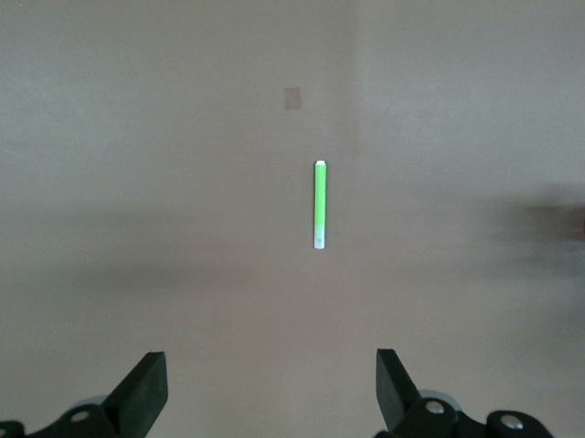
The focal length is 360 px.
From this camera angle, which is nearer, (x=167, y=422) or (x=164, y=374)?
(x=164, y=374)

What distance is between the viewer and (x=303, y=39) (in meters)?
0.492

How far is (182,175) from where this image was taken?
515 millimetres

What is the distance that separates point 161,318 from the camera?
0.553 meters

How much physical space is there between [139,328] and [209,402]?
0.172 metres

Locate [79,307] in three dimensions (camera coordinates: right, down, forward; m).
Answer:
(-0.332, 0.131, 0.541)

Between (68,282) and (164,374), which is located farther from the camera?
(68,282)

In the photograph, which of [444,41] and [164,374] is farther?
[444,41]

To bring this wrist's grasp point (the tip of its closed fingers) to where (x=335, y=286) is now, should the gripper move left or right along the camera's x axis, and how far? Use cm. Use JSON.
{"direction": "right", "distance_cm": 7.3}

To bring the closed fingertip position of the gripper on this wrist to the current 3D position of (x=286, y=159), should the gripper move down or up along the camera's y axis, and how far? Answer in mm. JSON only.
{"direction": "up", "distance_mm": 156}

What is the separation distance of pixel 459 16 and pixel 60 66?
559 mm

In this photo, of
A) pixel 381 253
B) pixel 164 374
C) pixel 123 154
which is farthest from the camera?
pixel 381 253

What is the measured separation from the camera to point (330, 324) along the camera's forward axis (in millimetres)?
574

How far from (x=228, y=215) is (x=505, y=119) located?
17.50 inches

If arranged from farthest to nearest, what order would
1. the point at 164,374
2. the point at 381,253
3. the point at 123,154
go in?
the point at 381,253 → the point at 123,154 → the point at 164,374

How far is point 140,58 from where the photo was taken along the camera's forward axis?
48.2cm

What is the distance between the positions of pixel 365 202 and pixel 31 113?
19.27 inches

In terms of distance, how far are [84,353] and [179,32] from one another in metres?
0.505

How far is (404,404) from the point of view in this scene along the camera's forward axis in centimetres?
11.3

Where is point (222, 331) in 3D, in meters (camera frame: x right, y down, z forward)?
(-0.116, 0.174, 0.564)

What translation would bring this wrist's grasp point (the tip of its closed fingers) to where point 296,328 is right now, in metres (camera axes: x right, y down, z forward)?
(0.012, 0.108, 0.407)

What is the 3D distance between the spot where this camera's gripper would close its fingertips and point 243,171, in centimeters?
38.8

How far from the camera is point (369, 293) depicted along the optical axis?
1.867 feet

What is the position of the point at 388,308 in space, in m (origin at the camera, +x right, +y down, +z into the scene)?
(0.152, 0.140, 0.576)

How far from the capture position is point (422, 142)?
0.530 m

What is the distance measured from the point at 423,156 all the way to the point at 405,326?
0.277 m

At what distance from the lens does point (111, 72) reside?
0.483 metres
